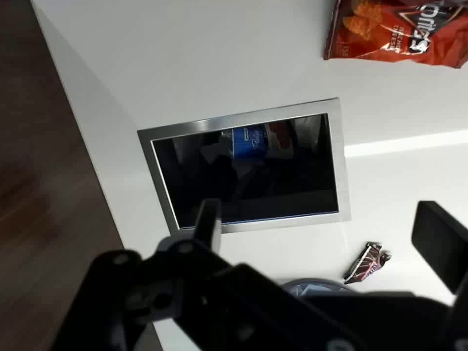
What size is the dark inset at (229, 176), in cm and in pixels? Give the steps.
True size ≈ 25.4 cm
Edge pixels: (166, 185), (332, 162)
Apparent size = √((332 − 166)² + (185 − 162)²) = 168 px
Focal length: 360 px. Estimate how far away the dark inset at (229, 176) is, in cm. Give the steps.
Distance = focal length × true size / apparent size = 360 × 25.4 / 168 = 54.4 cm
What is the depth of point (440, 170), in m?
0.497
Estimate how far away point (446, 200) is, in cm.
51.4
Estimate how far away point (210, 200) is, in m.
0.150
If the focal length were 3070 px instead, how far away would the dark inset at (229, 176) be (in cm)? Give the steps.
Distance = focal length × true size / apparent size = 3070 × 25.4 / 168 = 464.2 cm
